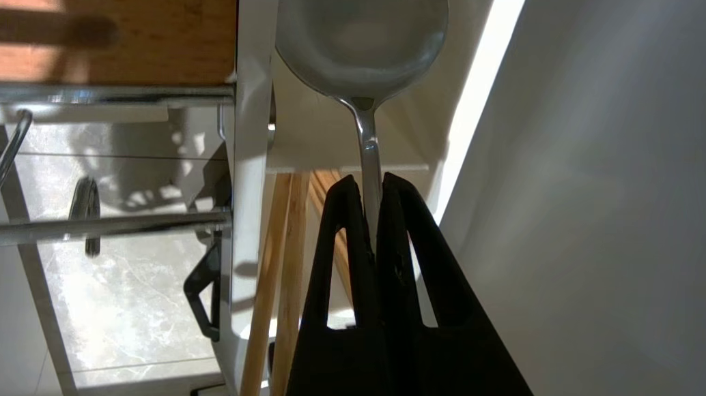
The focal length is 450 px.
**Question:** is the spot at (36, 183) closer than 36 cm to the camera
**Answer:** No.

**Question:** What is the distance between the camera and the spot at (147, 127), in centimetres?
**Answer:** 70 cm.

**Question:** Which of the spot at (153, 303) and the spot at (194, 147) is the camera farther from?
**Answer:** The spot at (153, 303).

**Question:** What's the z-distance of the spot at (109, 332) from the camera, in centimetres?
**Answer:** 93 cm.

**Question:** For the spot at (78, 153) and the spot at (100, 377), whose distance to the camera is larger?
**Answer:** The spot at (100, 377).

**Question:** For the log: distance between the spot at (36, 183) and the spot at (194, 147), in centimetres?
**Answer:** 26 cm.

**Question:** Find the distance between the spot at (153, 303) and the spot at (109, 332). Answer in centimetres.
**Answer:** 13 cm.

